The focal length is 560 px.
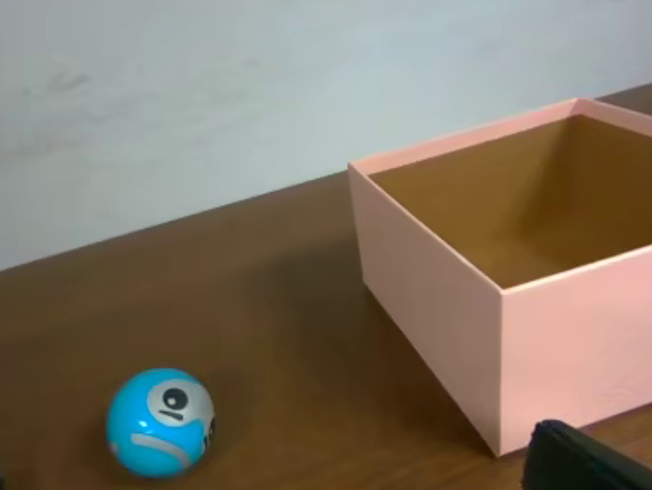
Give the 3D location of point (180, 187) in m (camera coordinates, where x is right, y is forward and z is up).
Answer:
(-0.160, 0.598, 0.063)

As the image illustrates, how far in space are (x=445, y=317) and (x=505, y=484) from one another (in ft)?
0.28

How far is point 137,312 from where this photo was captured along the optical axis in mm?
461

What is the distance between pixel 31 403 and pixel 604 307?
364 millimetres

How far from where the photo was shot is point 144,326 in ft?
1.45

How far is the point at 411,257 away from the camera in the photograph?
331 mm

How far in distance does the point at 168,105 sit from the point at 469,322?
405mm

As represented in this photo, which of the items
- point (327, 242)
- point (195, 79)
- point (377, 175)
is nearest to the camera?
point (377, 175)

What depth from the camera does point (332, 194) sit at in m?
0.60

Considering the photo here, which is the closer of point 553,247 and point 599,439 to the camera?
point 599,439

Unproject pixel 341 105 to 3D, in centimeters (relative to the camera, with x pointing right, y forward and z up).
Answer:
(1.5, 61.9, 15.3)

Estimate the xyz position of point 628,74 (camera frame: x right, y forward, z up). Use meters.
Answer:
(0.369, 0.725, 0.209)

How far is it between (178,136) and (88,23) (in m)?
0.14

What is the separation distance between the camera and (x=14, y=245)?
0.56 meters

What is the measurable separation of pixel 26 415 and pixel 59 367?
50 mm

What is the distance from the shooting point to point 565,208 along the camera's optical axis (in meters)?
0.46

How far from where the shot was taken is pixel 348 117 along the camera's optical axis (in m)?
0.63

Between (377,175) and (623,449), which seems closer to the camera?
(623,449)

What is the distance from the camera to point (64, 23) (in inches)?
19.51

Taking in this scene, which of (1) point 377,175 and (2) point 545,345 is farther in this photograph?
(1) point 377,175

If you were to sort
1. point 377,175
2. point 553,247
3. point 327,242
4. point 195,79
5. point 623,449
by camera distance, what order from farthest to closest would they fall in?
point 195,79 > point 327,242 > point 553,247 > point 377,175 > point 623,449

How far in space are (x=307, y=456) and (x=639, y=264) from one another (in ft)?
0.62

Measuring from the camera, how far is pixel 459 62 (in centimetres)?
64.4
